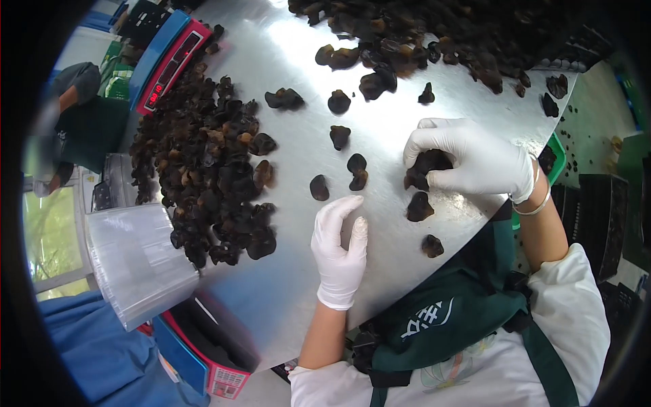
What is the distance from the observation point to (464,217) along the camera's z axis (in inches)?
10.30

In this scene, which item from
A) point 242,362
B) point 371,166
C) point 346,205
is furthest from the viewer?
point 242,362

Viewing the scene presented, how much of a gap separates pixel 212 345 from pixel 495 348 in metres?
0.60

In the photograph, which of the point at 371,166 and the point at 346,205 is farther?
the point at 371,166

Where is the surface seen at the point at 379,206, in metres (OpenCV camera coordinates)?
(0.055, 0.000, 0.290)

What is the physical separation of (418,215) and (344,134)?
15.1 cm

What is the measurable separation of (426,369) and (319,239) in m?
0.22

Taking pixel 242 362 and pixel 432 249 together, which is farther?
pixel 242 362

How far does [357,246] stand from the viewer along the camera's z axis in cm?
24.1

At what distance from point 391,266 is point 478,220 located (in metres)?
0.15

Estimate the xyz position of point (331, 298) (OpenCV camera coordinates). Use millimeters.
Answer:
(-12, 123, 261)

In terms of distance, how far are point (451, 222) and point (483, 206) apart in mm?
57

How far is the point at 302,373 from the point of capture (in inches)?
10.04

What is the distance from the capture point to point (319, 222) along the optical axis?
0.836 feet

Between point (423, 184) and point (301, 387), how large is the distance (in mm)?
331

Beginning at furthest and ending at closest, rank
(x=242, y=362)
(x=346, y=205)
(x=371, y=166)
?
(x=242, y=362), (x=371, y=166), (x=346, y=205)

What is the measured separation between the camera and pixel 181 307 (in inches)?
15.39

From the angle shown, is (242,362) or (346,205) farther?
(242,362)

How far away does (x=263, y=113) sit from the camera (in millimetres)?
320

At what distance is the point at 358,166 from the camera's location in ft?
0.91

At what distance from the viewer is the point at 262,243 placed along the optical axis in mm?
314

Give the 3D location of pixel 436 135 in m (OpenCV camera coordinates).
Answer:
(0.085, -0.063, 0.164)

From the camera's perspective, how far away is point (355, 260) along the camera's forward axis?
238 mm
